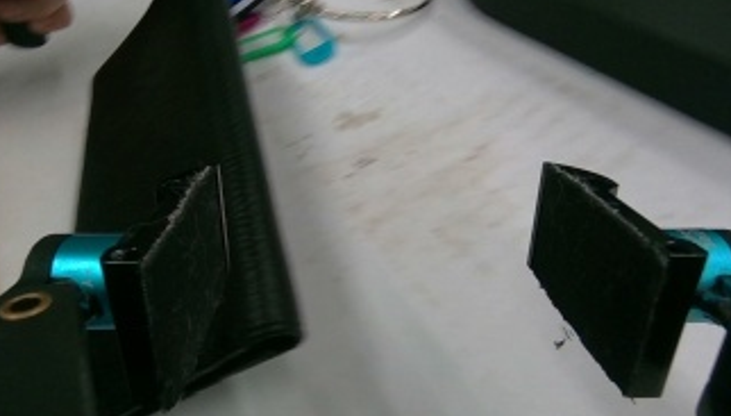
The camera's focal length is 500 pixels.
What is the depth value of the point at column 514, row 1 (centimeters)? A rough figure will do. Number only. 26
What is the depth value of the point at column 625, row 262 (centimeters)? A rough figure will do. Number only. 8
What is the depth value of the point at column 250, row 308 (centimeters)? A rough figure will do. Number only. 12
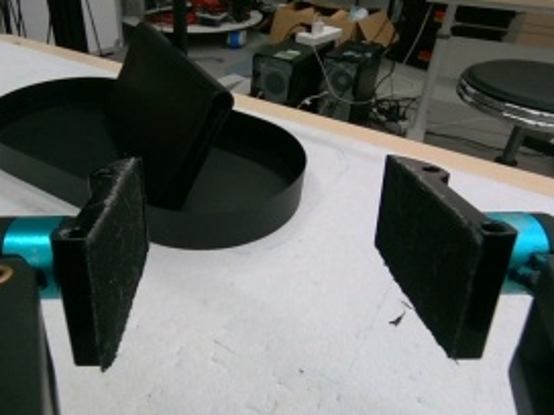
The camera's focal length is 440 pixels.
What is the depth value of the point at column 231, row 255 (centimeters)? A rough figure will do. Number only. 28
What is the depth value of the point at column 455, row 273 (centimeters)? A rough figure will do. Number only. 9
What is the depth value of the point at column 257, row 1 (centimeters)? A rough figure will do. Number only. 341
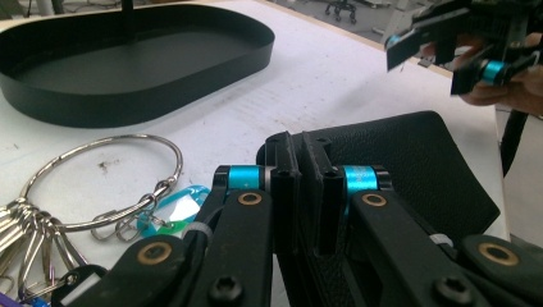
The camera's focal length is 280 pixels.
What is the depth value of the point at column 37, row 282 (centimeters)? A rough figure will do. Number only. 12
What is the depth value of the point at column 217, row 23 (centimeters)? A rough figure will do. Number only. 41
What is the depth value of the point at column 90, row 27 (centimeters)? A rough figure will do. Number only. 30
